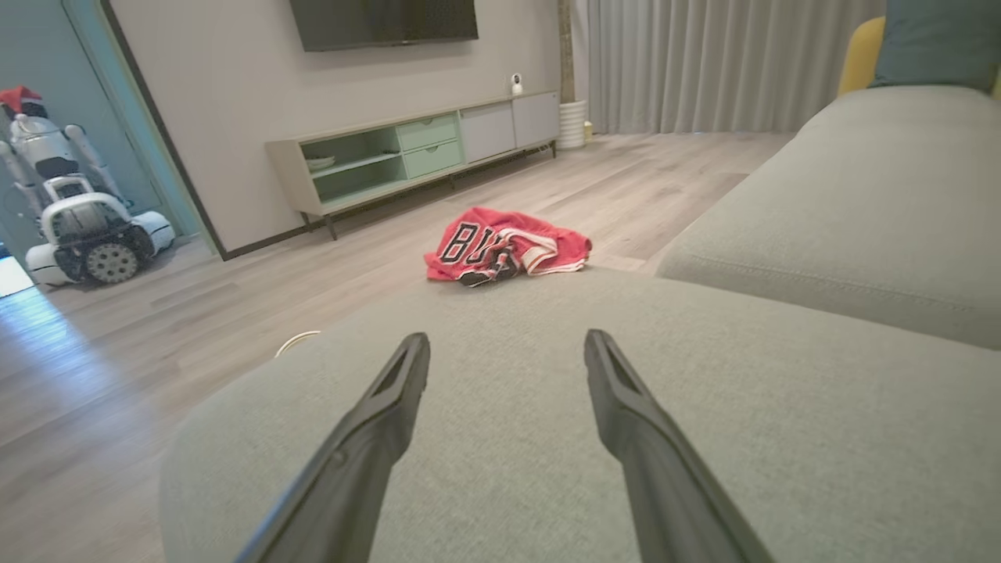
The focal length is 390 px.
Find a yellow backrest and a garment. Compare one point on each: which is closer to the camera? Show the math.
Yellow backrest: pixel (866, 37), depth ~ 181.1 cm
Garment: pixel (498, 245), depth ~ 47.1 cm
Depths: 47.1 < 181.1
Answer: garment
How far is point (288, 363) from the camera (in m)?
0.405
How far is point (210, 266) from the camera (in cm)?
193.8
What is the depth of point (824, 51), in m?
2.517
